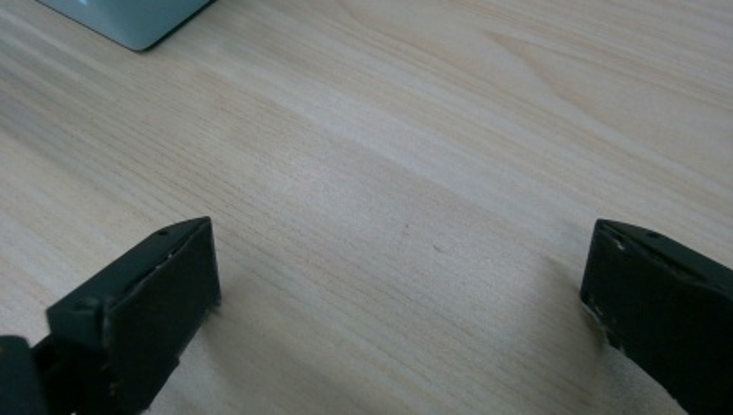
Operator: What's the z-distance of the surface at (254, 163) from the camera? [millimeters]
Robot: 133
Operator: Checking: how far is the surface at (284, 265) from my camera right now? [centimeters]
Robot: 11.6
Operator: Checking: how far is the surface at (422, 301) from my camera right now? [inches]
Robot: 4.3
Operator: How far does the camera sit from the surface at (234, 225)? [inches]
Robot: 4.8
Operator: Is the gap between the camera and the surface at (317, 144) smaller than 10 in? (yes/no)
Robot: Yes
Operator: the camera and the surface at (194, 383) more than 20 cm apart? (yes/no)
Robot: No
